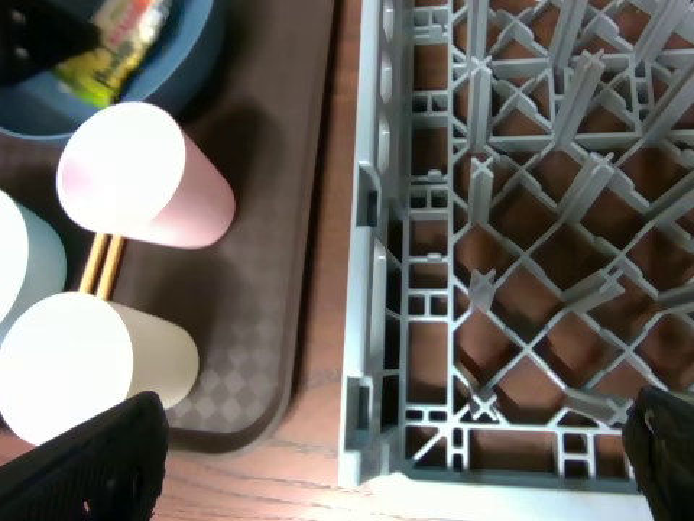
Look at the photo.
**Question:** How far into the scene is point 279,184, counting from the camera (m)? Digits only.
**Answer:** 0.337

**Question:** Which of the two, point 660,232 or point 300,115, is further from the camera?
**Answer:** point 300,115

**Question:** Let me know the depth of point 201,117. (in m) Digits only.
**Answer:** 0.364

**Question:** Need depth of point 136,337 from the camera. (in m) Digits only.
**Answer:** 0.252

